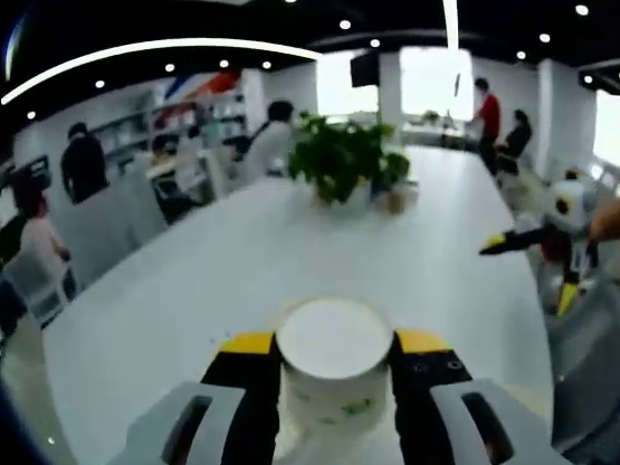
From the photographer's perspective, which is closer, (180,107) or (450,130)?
(450,130)

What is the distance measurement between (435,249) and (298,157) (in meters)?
0.462

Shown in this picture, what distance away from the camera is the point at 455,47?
9.626 feet

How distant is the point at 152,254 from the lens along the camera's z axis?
68.9 cm

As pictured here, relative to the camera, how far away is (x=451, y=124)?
281.1cm

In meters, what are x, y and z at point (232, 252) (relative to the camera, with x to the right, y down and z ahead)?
(-0.218, 0.055, 0.649)

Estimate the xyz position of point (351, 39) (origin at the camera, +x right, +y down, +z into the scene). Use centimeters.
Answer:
(77.3, -404.7, 373.4)

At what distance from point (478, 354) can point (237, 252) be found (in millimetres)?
619

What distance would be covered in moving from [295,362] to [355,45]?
247.20 inches

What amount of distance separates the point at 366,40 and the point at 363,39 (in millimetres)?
89

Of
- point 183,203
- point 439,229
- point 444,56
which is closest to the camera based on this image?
point 439,229

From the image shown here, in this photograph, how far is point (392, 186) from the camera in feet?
2.310

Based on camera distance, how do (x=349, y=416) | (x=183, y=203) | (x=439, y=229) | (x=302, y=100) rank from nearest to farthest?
(x=349, y=416), (x=439, y=229), (x=183, y=203), (x=302, y=100)

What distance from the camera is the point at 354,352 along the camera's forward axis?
84 millimetres

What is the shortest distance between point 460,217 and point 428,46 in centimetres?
538.8

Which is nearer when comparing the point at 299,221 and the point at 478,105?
the point at 299,221

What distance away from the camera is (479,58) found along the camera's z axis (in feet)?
9.958

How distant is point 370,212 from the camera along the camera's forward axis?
0.760m

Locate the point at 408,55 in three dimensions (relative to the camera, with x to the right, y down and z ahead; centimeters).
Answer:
(212.7, -401.4, 393.1)

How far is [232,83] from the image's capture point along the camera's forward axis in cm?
502.3

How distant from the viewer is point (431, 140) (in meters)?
2.697

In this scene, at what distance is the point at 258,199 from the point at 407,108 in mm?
5153

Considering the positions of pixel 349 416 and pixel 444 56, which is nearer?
pixel 349 416
